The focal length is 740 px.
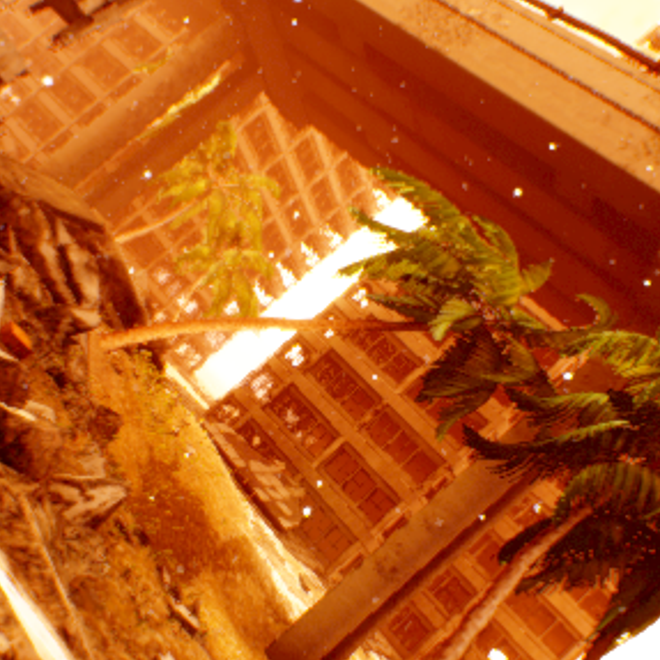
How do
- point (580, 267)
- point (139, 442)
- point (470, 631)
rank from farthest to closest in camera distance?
point (580, 267)
point (139, 442)
point (470, 631)

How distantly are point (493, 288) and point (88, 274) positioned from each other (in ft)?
28.9

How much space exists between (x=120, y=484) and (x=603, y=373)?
19.3 metres

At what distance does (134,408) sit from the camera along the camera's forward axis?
798 inches

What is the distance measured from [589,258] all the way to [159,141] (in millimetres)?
21627

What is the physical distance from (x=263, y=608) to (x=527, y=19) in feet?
71.0

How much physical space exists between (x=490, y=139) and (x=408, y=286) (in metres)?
12.4

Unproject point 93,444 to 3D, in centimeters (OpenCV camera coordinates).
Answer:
(-340, 167, 1028)

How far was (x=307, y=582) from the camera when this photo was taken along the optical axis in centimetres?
3009

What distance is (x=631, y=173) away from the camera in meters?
22.7

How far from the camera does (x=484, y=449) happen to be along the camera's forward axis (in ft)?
53.9

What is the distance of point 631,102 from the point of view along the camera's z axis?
77.0 feet

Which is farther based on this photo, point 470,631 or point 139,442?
point 139,442

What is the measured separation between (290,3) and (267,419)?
20692 millimetres

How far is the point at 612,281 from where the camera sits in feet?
91.7

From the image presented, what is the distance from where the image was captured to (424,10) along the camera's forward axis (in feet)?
90.8

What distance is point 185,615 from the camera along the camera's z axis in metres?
8.46

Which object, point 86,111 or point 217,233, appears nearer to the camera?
point 217,233

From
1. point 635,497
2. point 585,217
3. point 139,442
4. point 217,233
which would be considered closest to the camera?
point 635,497

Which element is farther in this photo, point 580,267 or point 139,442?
point 580,267

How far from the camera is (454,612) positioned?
38.6 m

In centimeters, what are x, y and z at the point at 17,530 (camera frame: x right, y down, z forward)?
(-224, 144, 507)

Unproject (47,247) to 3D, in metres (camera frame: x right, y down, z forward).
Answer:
(-5.24, -1.46, 13.61)
